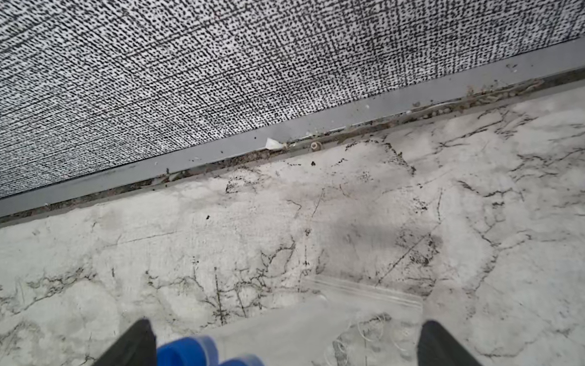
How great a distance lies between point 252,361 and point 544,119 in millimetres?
231

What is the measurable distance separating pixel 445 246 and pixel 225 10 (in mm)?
200

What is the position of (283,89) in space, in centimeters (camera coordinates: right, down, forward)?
(-0.8, -7.3, 27.3)

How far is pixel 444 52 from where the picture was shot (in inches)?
9.64

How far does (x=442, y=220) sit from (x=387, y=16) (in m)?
0.133

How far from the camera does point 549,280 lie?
0.211m

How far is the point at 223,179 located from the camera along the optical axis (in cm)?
30.4

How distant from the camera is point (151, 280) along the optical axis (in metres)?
0.313

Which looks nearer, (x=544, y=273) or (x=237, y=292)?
(x=544, y=273)

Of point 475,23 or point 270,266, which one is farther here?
point 270,266

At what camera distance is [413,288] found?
23.5 centimetres

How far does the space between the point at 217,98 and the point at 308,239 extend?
0.131m

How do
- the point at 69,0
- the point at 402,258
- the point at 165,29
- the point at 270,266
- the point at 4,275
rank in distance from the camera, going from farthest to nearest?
the point at 4,275
the point at 270,266
the point at 402,258
the point at 165,29
the point at 69,0

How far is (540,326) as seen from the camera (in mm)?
209

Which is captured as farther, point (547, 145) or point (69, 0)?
point (547, 145)

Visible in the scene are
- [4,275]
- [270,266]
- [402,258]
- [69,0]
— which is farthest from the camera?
[4,275]

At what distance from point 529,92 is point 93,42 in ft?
0.980

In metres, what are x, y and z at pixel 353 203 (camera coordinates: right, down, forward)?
(0.046, 0.013, 0.259)

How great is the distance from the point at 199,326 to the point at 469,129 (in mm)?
252

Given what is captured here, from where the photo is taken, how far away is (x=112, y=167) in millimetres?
384

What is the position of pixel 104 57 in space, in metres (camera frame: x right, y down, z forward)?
(-0.129, -0.081, 0.223)

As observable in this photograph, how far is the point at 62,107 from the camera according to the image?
27.4 centimetres

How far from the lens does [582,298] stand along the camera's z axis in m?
0.204
